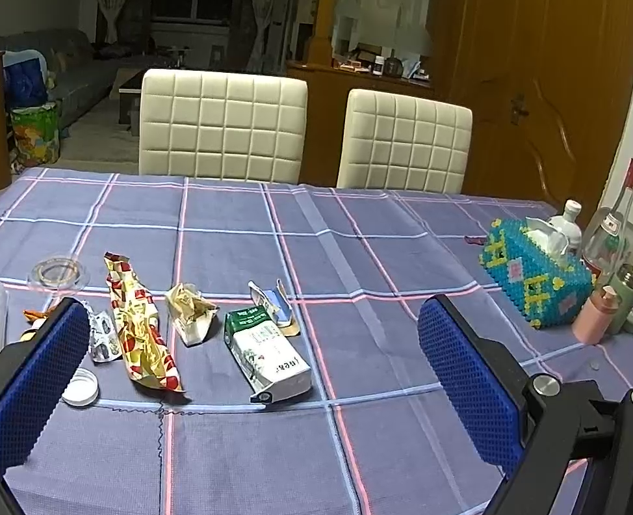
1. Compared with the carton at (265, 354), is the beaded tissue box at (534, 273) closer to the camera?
no
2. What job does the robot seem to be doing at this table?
Probably clearing up litter
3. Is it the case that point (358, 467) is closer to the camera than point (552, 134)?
yes
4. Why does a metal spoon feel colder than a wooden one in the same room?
Metal conducts heat away from your hand faster than wood does.
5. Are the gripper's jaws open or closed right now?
Open
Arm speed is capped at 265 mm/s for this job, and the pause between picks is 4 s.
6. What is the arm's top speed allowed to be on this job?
The arm's speed is capped at 265 mm/s.
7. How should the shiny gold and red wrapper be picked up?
Pinch it gently around the middle, since it is light and crumples easily.
